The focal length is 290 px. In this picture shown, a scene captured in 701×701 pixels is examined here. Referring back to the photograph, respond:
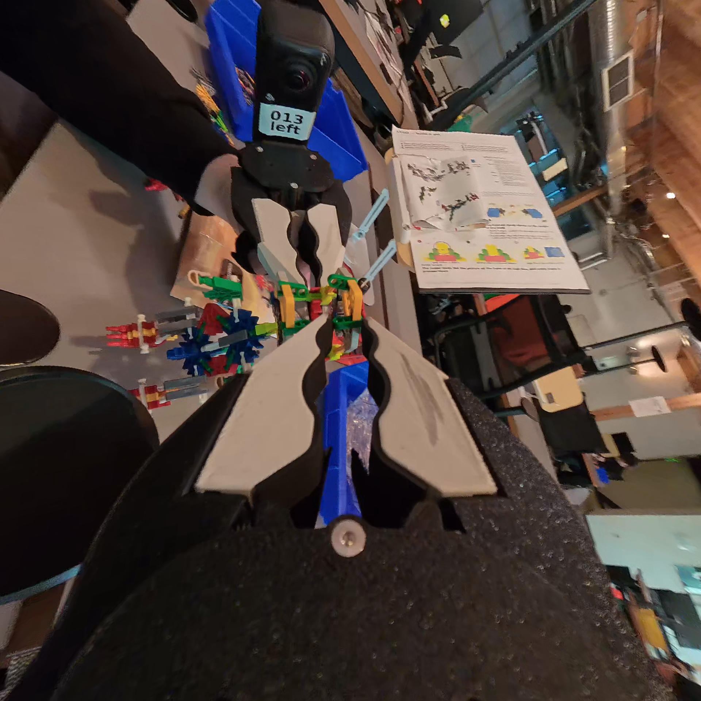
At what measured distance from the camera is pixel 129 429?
20.5 cm

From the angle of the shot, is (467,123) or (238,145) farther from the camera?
(467,123)

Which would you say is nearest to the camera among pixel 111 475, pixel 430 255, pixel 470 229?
pixel 111 475

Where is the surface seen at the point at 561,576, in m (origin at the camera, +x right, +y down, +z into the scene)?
(0.036, 0.039, 0.050)

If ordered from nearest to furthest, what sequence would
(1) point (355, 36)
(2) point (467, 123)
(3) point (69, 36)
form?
(3) point (69, 36) → (1) point (355, 36) → (2) point (467, 123)

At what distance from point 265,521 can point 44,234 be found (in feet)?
1.17

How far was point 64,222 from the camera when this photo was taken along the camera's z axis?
0.28 m

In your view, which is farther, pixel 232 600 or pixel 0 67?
pixel 0 67

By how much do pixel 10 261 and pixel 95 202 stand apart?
0.10 metres

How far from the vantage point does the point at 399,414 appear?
0.08m

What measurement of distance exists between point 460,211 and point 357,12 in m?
0.93

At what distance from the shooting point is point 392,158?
0.57 m

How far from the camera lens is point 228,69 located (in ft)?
1.53

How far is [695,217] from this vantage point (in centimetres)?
446.9

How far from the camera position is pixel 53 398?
0.17 m

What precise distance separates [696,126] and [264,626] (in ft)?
21.39

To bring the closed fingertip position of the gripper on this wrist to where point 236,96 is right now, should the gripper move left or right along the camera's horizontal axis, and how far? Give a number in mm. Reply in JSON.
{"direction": "left", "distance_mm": 181}

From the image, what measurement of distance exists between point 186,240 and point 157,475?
1.250ft

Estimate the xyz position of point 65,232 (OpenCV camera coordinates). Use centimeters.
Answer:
(-26.6, -11.0, 27.5)

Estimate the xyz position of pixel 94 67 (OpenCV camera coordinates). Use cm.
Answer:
(-23.3, -25.7, 26.7)

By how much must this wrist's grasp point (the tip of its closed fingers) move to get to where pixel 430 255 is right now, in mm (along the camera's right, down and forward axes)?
(133, -143, 337)

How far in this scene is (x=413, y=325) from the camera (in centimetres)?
83.3

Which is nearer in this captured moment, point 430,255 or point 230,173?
point 230,173

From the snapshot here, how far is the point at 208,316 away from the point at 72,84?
29.3cm

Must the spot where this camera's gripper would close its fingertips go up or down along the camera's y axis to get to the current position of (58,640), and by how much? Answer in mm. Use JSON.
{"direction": "down", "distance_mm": 58}

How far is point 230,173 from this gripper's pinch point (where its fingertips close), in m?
0.23

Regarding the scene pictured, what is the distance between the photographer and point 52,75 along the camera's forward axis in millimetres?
268
